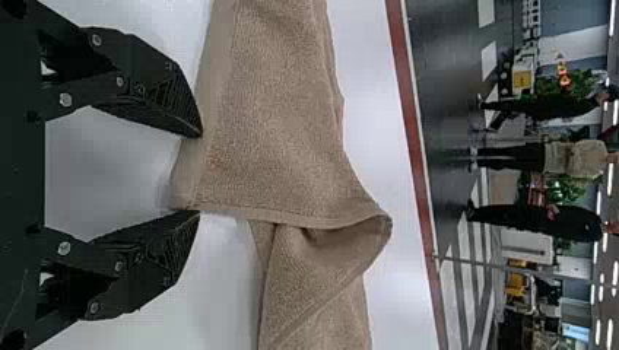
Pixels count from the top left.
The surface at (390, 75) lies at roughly 0.45 m from the camera.
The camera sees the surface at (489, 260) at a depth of 6.25 m.
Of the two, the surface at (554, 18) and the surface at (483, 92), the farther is the surface at (554, 18).
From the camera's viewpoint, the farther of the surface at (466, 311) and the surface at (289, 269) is the surface at (466, 311).
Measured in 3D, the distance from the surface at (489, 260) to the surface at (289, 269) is 7.19 m.
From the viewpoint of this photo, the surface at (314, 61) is 0.27 m away.
